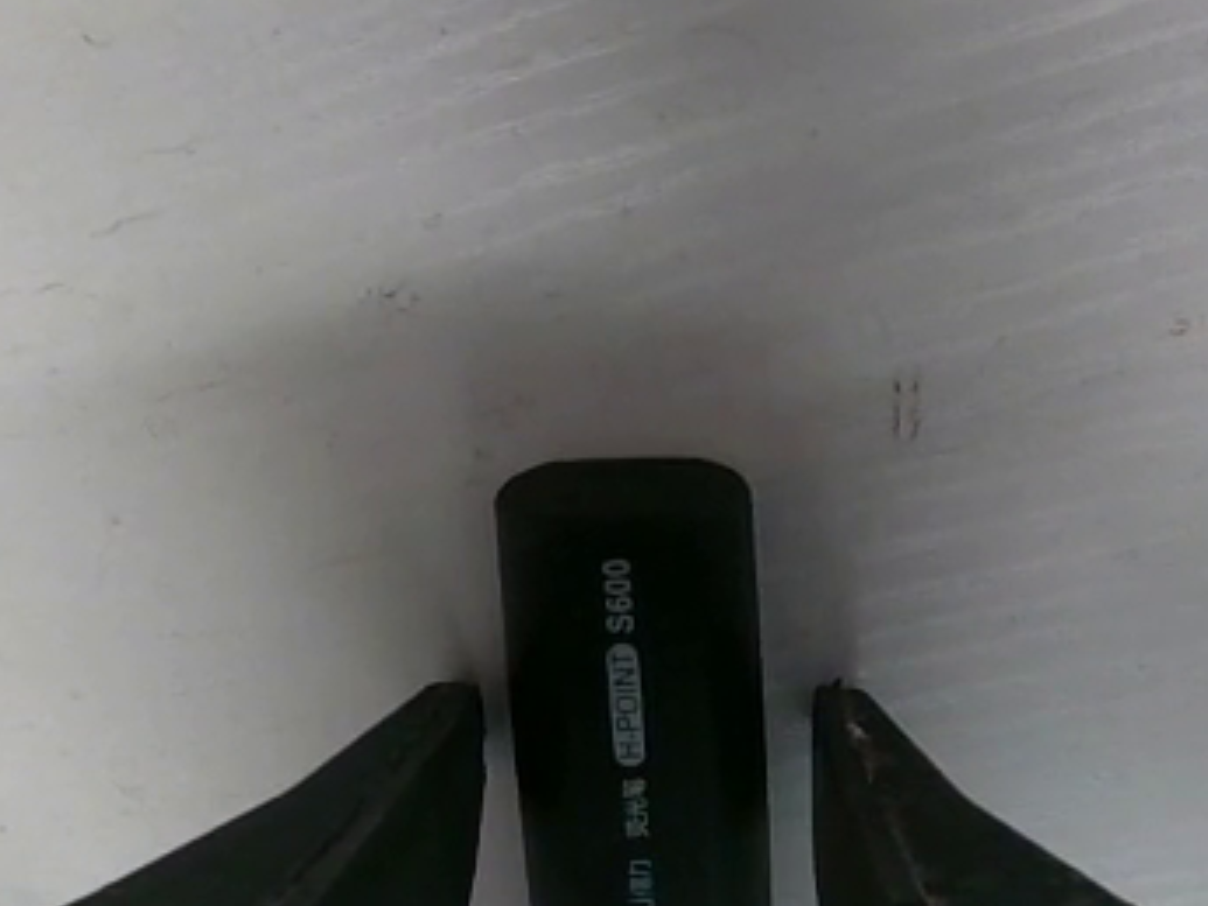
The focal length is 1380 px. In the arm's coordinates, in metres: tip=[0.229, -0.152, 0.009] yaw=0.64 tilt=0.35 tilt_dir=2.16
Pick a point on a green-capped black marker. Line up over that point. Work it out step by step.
Green-capped black marker: pixel (628, 554)
Where the gripper would land: (642, 713)
Gap right in the image ~ 0.000 m
Gap up in the image ~ 0.026 m
Image right, in the arm's axes = (cos(yaw), sin(yaw)) = (cos(0.64), sin(0.64)) = (0.802, 0.597)
Image up, in the arm's axes = (-sin(yaw), cos(yaw)) = (-0.597, 0.802)
Move = gap right * image right + gap up * image up = 0.000 * (0.802, 0.597) + 0.026 * (-0.597, 0.802) = (-0.016, 0.021) m
Goal = tip + move = (0.229, -0.152) + (-0.016, 0.021) = (0.213, -0.131) m
Length of the move = sqrt((-0.016)**2 + 0.021**2) = 0.026 m
Lined up already (within 0.02 m)? 0.026 >= 0.02, so no
